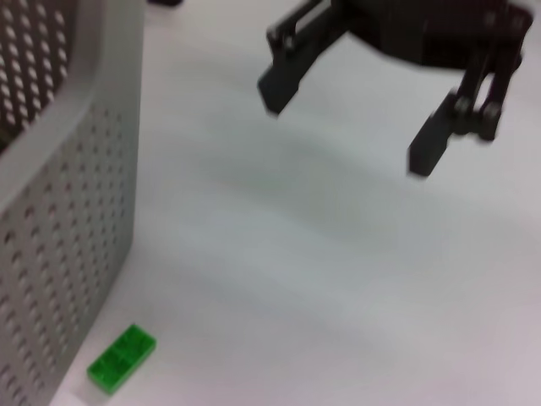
Question: distance camera the green block
(a) 9.8 inches (b) 5.4 inches
Answer: a

Question: is the green block over 0.3 inches wide
(a) Yes (b) No
Answer: a

